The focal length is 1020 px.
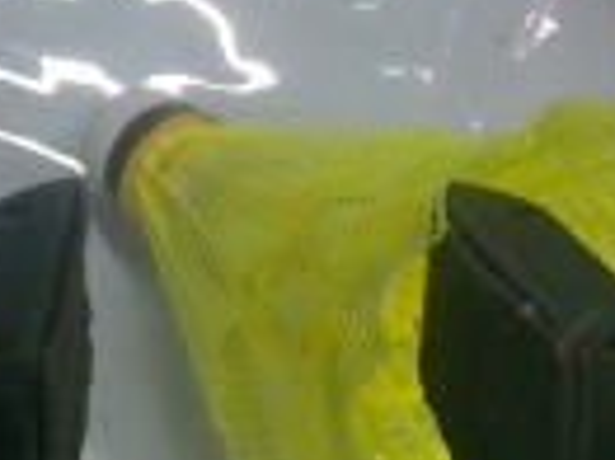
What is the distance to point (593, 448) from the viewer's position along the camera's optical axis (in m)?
0.077

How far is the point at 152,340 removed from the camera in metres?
0.209

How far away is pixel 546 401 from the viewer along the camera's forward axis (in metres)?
0.079

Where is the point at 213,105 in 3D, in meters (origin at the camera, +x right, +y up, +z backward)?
(-0.021, 0.028, -0.227)

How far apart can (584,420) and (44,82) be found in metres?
0.175

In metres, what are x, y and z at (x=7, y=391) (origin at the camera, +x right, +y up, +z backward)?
(-0.022, -0.012, -0.071)

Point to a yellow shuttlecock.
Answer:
(321, 293)

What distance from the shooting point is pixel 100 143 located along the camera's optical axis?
22.2 centimetres

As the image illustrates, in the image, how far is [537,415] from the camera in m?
0.081

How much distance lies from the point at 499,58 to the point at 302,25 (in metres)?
0.045

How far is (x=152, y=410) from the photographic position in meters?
0.204

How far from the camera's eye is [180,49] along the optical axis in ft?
0.755

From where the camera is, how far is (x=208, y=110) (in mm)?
226

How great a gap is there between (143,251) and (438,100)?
0.073 meters
